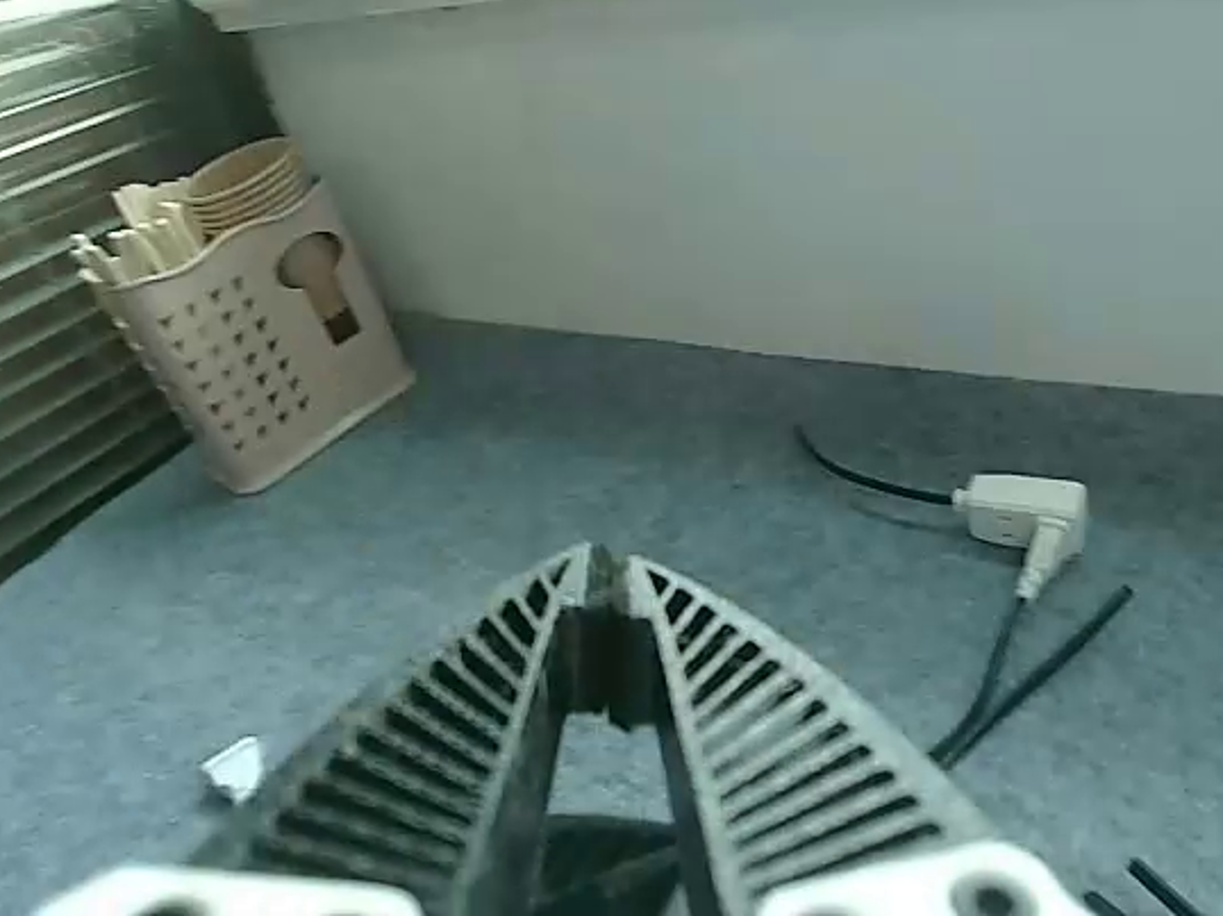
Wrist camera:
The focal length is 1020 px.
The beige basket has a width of 14.7 centimetres.
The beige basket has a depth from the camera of 63.1 centimetres.
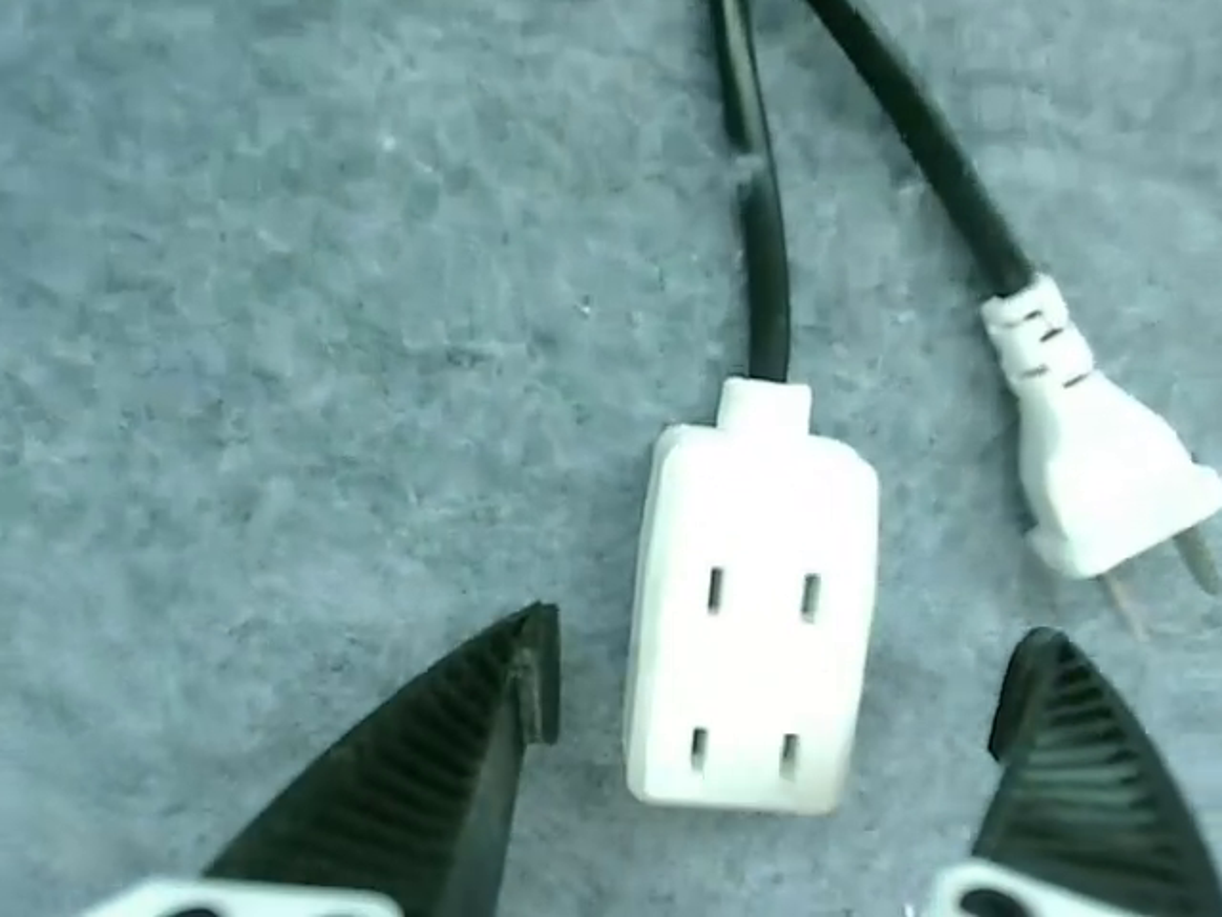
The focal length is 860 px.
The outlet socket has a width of 3.2 centimetres.
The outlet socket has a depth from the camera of 11.5 centimetres.
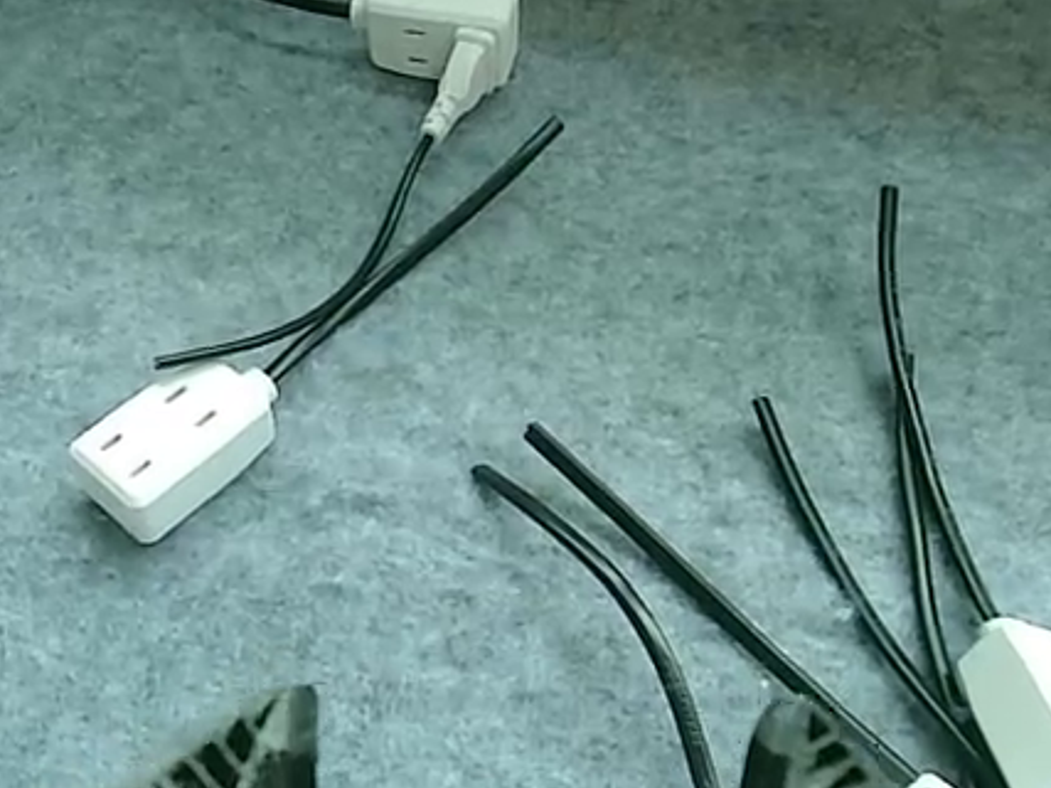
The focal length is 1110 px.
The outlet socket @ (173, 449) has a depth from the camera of 28.8 centimetres.
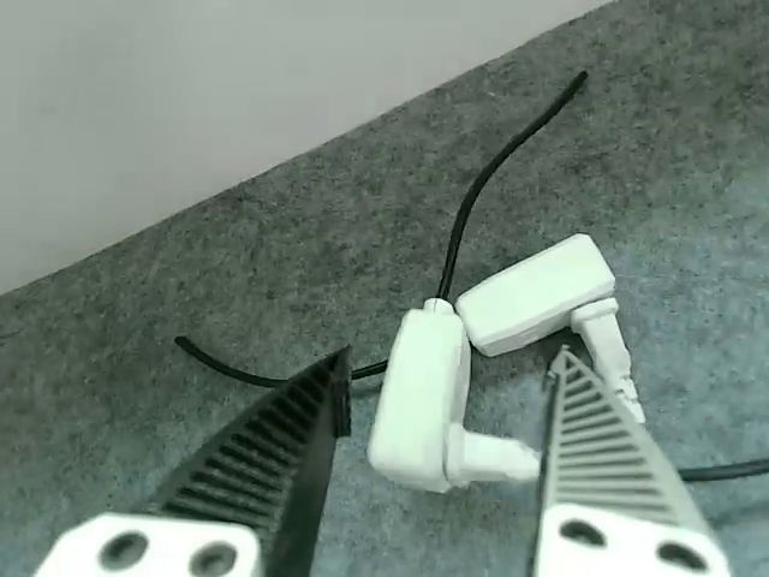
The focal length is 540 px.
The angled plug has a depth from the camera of 18.1 centimetres.
